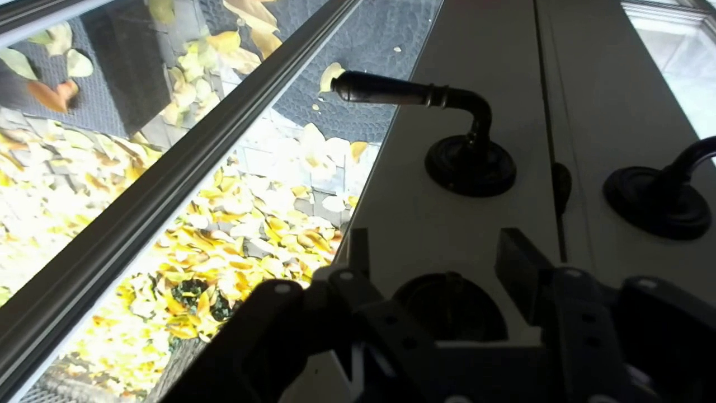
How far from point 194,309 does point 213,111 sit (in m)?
3.628

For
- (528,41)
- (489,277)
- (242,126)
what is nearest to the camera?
(489,277)

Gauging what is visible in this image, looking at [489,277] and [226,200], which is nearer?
[489,277]

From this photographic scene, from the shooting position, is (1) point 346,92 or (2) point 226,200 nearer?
(1) point 346,92

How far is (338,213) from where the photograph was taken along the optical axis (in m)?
2.275

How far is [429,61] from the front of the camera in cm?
47.7

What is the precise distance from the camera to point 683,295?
0.113 meters

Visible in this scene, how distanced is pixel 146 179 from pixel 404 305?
215 millimetres

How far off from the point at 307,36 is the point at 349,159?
1.396 meters

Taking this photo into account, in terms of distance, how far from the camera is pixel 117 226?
269 mm

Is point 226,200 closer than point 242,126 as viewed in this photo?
No

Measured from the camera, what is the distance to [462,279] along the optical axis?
221 mm

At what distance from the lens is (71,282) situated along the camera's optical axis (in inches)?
9.32

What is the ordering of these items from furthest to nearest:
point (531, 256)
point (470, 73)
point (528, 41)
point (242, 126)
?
point (528, 41) > point (470, 73) > point (242, 126) > point (531, 256)

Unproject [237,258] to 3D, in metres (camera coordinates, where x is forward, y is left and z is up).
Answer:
(2.924, 0.883, -0.388)

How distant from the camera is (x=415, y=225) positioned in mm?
278

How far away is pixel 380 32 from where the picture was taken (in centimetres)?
145.6

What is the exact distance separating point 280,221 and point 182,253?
109.3cm

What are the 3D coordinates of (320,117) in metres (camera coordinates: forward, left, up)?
(1.821, 0.180, 0.387)

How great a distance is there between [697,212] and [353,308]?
0.290 metres

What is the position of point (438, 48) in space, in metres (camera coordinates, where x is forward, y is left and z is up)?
(0.505, -0.095, 0.191)

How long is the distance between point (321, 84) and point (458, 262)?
5.073 feet

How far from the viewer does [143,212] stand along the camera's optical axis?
0.936ft
